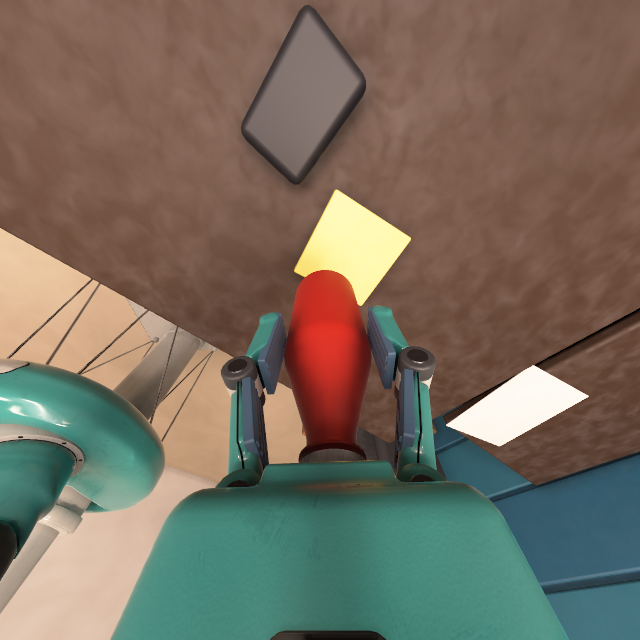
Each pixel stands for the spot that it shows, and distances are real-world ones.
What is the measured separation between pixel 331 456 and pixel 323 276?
5.43 inches

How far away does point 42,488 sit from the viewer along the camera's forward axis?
36.4cm

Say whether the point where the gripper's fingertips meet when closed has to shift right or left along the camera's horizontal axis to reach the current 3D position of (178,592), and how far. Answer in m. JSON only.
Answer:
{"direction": "left", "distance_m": 0.027}

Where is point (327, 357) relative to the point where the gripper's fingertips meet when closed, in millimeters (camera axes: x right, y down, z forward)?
(0, 9, -20)

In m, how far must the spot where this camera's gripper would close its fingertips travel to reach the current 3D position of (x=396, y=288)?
0.29

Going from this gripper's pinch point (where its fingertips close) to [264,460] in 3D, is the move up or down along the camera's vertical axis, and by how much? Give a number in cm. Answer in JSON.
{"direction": "down", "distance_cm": 4.0}

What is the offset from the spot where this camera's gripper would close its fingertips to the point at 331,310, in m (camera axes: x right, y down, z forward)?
(0.003, -0.016, 0.006)

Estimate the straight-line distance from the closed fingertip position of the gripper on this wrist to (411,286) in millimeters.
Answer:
300

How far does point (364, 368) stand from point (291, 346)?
0.141 ft

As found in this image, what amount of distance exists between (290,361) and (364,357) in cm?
4.2

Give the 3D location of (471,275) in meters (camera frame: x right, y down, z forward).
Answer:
(0.250, -0.073, 0.375)

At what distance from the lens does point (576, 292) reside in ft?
1.28

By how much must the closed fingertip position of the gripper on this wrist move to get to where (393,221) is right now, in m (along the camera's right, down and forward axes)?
(0.103, -0.153, 0.195)

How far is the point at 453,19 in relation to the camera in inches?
9.03

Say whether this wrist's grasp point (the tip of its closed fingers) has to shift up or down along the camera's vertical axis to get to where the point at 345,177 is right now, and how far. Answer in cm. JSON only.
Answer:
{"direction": "up", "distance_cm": 19.9}

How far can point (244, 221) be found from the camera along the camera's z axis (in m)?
0.33

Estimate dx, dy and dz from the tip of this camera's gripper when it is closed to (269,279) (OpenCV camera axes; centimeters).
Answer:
(-8.8, -7.8, 24.4)

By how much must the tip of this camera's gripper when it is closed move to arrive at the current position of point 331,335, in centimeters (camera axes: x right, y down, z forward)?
(0.3, -0.2, -1.2)

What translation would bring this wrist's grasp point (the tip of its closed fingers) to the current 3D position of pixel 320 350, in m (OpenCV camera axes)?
(-0.003, 0.006, -0.017)

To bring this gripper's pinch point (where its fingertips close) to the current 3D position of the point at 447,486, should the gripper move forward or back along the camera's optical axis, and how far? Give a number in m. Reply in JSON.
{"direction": "back", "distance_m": 0.088}
